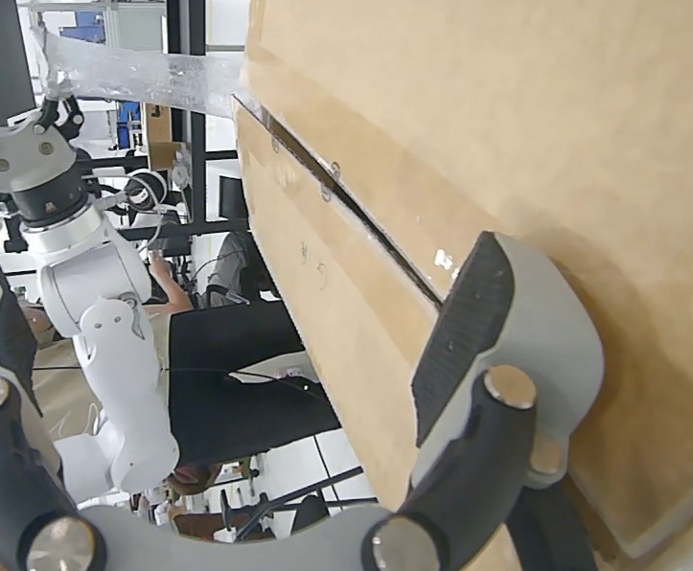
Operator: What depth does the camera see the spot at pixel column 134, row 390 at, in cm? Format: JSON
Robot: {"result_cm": 47.9}
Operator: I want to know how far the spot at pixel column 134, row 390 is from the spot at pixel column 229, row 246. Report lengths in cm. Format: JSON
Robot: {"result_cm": 111.0}
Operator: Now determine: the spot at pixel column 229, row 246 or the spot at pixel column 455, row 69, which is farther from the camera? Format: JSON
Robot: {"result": "spot at pixel column 229, row 246"}
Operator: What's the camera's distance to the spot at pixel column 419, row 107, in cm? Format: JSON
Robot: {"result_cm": 12.8}
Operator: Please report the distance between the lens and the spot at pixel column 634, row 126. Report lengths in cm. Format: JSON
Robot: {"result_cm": 7.9}
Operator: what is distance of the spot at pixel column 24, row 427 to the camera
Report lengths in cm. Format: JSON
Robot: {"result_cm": 6.9}
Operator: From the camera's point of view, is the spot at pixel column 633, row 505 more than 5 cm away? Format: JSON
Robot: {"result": true}
